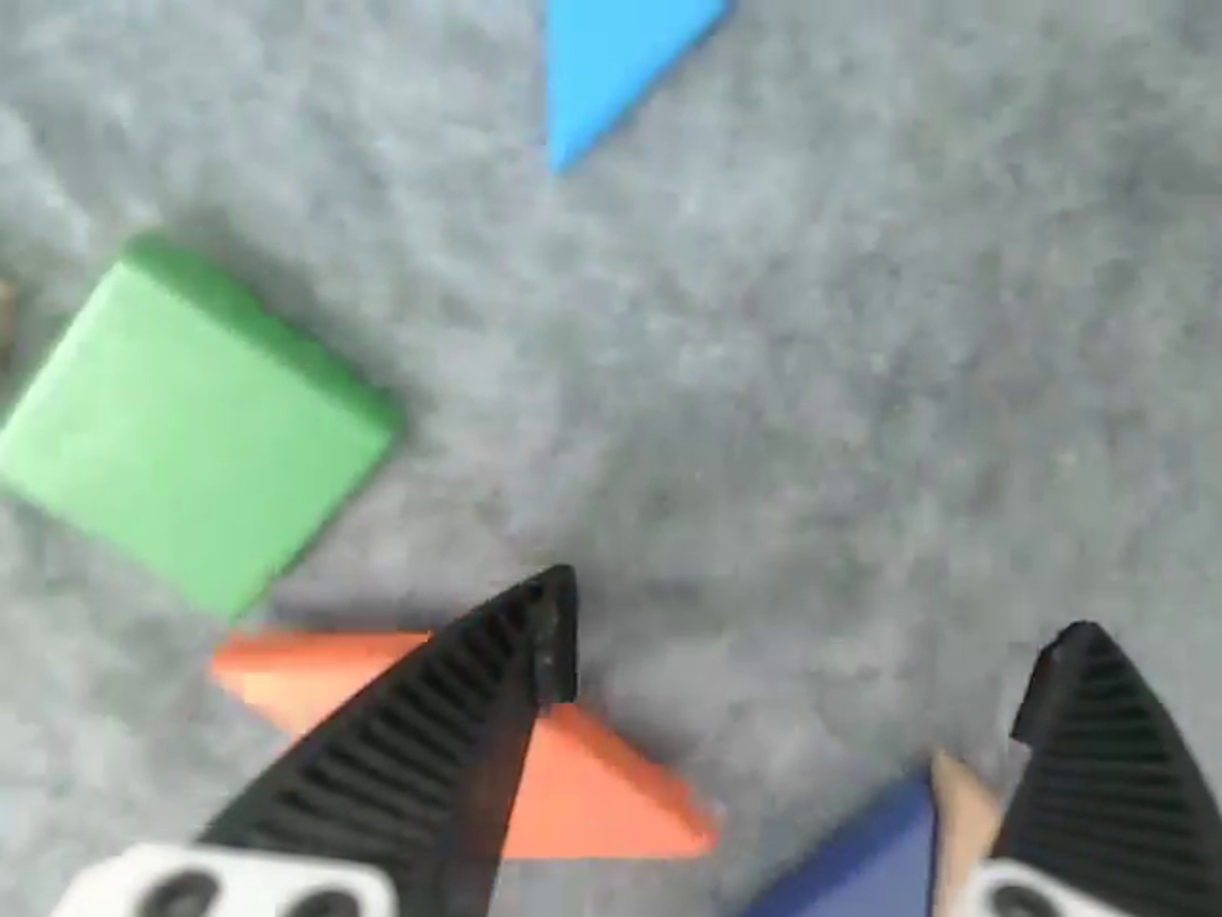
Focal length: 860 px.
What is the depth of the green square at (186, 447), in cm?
10.9
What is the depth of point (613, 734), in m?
0.131
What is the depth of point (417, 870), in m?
0.077
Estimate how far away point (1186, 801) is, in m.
0.082
